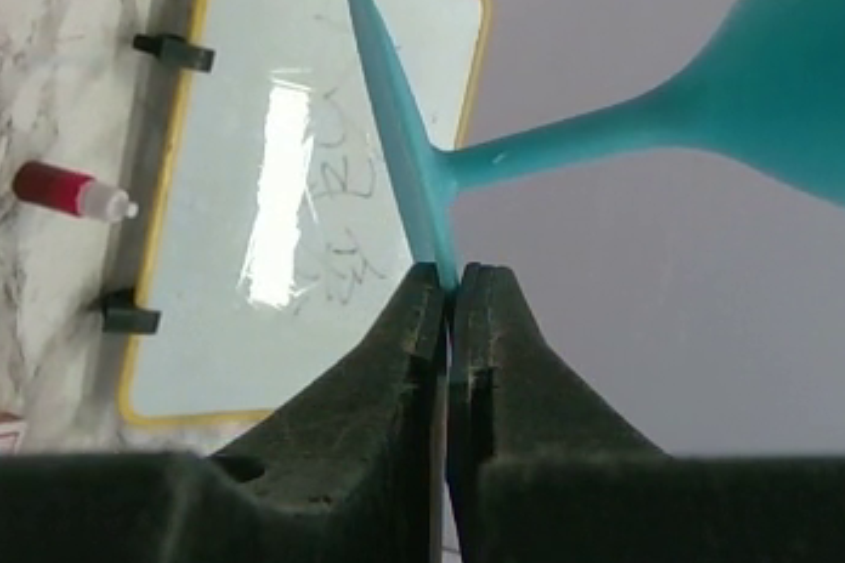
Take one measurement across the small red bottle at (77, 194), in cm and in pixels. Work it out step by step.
Physical size ~ 5.9 cm
Endpoints: (14, 177), (136, 210)
Size in pixels = sqrt((136 - 14)**2 + (210 - 177)**2) = 126 px
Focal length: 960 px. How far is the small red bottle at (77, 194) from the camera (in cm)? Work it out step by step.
Distance from the camera = focal length * physical size / size in pixels = 960 * 5.9 / 126 = 45.0 cm
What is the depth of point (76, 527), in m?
0.032
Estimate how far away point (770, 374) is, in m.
0.764
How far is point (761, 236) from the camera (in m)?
0.759
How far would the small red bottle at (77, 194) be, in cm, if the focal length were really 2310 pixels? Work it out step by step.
Distance from the camera = focal length * physical size / size in pixels = 2310 * 5.9 / 126 = 108.2 cm
